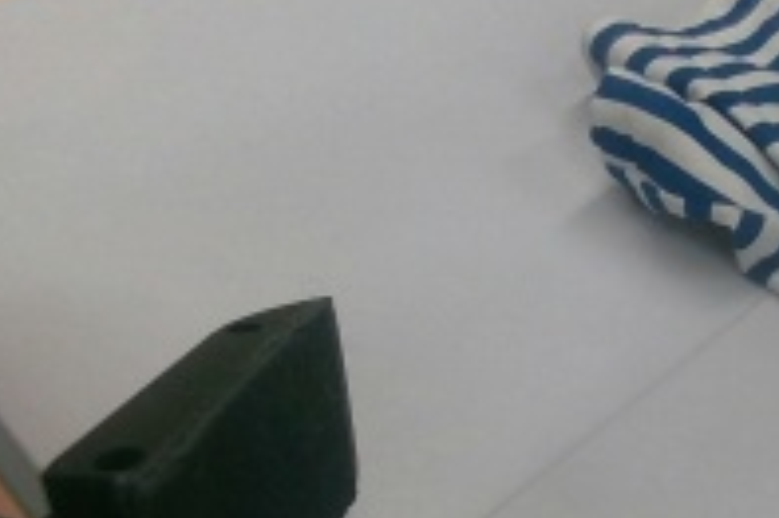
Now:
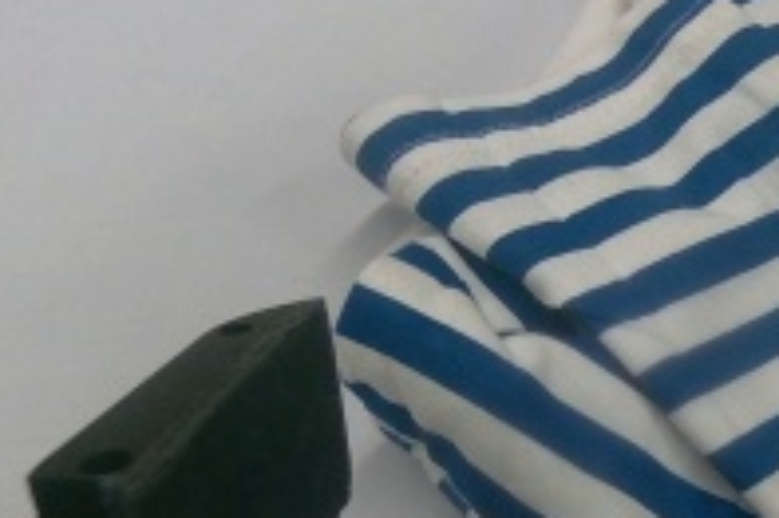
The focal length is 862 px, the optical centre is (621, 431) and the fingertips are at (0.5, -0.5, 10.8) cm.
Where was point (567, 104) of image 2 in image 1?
[704, 31]
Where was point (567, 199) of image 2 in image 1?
[706, 61]
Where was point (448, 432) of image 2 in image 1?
[653, 142]
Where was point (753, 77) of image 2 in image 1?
out of view
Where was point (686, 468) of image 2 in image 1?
[773, 179]
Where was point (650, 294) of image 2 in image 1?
[754, 99]
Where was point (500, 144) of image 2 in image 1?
[668, 41]
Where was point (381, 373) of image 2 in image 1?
[620, 116]
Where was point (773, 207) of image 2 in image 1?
out of view
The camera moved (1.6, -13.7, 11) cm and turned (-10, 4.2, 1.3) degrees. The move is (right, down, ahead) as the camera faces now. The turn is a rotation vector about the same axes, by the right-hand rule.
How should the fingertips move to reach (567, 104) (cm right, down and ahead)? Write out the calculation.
In image 1: (704, 31)
Lens distortion: small
Corrected for the turn = (704, 31) rotated by (10, -4.2, -1.3) degrees = (634, -169)
Disparity in y = -169 - 104 = -273 px
Pixels from centre = -169 - 431 = -600 px
Depth = (focal length · move down - pixels from centre · move ahead) / disparity = (862 · (-13.7) - (-600) · 11) / (-273) = (-11809.4 - (-6600)) / (-273) = -5209.4 / (-273) = 19.1 cm
Right of the camera = (x - centre x) · depth / focal length = (567 - 621) · 19.1 / 862 = -1.2 cm
Down from the camera = (y - centre y) · depth / focal length = (104 - 431) · 19.1 / 862 = -7.2 cm
Offset = (right, down, depth) - fingertips = (-1.2, -7.2, 19.1) - (0.5, -0.5, 10.8) = (-1.7, -6.7, 8.3) cm
Between the fingers? no
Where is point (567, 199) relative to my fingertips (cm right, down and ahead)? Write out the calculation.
In image 1: (706, 61)
Lens distortion: small
Corrected for the turn = (706, 61) rotated by (10, -4.2, -1.3) degrees = (637, -133)
Disparity in y = -133 - 199 = -332 px
Pixels from centre = -133 - 431 = -564 px
Depth = (focal length · move down - pixels from centre · move ahead) / disparity = (862 · (-13.7) - (-564) · 11) / (-332) = (-11809.4 - (-6204)) / (-332) = -5605.4 / (-332) = 16.9 cm
Right of the camera = (x - centre x) · depth / focal length = (567 - 621) · 16.9 / 862 = -1.1 cm
Down from the camera = (y - centre y) · depth / focal length = (199 - 431) · 16.9 / 862 = -4.5 cm
Offset = (right, down, depth) - fingertips = (-1.1, -4.5, 16.9) - (0.5, -0.5, 10.8) = (-1.6, -4.0, 6.1) cm
Between the fingers? no
